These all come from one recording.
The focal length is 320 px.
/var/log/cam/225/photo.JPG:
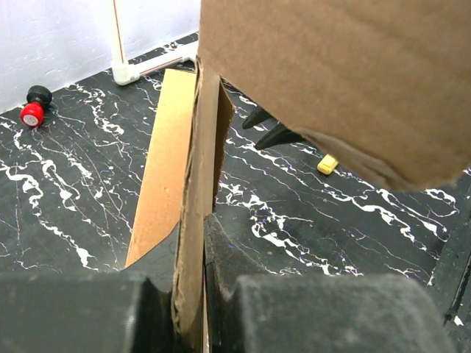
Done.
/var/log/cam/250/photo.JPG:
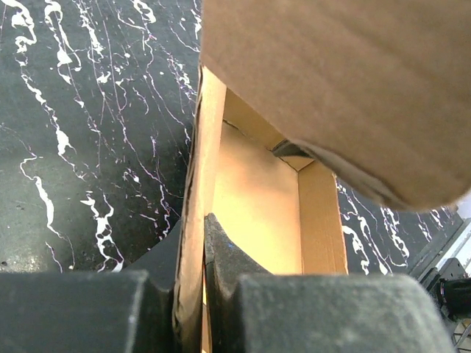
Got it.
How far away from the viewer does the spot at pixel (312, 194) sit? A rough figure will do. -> 419 mm
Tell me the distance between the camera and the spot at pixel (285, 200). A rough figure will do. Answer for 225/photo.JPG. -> 488 mm
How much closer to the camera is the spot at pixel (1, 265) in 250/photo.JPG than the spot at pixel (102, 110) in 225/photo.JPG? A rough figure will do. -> 342 mm
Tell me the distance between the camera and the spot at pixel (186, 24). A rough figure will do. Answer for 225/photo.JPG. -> 827 mm
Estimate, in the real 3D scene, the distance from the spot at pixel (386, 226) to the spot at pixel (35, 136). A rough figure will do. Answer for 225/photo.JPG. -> 581 mm
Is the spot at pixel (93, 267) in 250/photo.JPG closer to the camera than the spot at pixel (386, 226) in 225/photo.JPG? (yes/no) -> Yes
